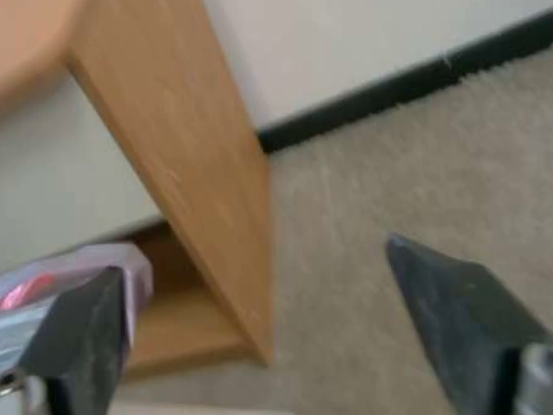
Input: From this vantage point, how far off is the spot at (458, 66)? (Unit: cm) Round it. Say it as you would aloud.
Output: Seventy-seven centimetres.
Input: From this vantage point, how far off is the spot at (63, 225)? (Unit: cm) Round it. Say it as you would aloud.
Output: Forty-three centimetres.
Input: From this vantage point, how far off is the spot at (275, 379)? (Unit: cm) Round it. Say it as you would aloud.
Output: Fifty-nine centimetres.
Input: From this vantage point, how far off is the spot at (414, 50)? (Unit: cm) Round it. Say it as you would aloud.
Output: Seventy-seven centimetres.
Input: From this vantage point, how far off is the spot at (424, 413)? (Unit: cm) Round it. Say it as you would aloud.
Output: Fifty-one centimetres.
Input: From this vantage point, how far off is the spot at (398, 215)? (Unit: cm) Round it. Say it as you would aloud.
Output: Sixty-six centimetres.
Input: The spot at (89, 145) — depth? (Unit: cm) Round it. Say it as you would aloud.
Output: Thirty-six centimetres.
